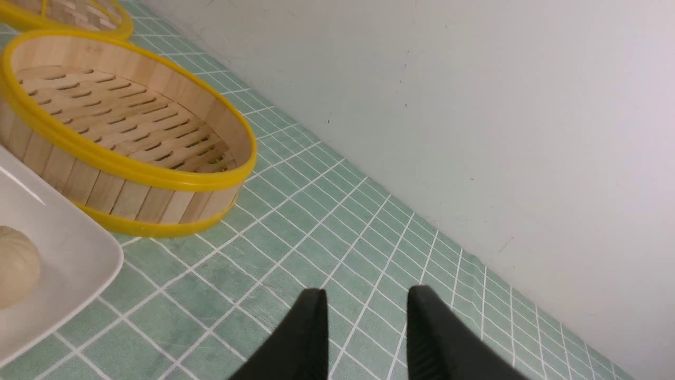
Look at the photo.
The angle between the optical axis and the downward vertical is 66 deg.
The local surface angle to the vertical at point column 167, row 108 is 88 deg.
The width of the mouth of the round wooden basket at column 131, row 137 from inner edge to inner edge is 214 mm.
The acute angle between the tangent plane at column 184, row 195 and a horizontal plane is 88 deg.
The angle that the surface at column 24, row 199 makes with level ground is 29 deg.
